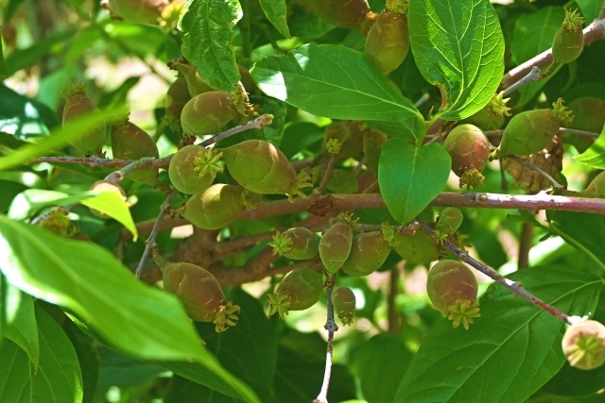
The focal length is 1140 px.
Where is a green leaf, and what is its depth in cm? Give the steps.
Location: (336, 87)
Edge pixels: (256, 62), (421, 115)
Apparent size = √((421 − 256)² + (115 − 62)²) = 173 px
Actual size ≈ 6.9 cm
Depth = focal length × actual size ÷ apparent size = 1140 × 6.9 ÷ 173 = 45.5 cm
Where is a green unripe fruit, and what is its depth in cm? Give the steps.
Location: (198, 293)
Edge pixels: (156, 258), (234, 325)
Apparent size = √((234 − 156)² + (325 − 258)²) = 103 px
Actual size ≈ 4.0 cm
Depth = focal length × actual size ÷ apparent size = 1140 × 4.0 ÷ 103 = 44.3 cm
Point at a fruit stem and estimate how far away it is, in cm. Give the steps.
Location: (503, 279)
Edge pixels: (418, 221), (573, 323)
Apparent size = √((573 − 418)² + (323 − 221)²) = 186 px
Actual size ≈ 6.9 cm
Depth = focal length × actual size ÷ apparent size = 1140 × 6.9 ÷ 186 = 42.3 cm
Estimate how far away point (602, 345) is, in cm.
38.8
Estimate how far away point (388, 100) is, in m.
0.457
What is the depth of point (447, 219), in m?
0.451
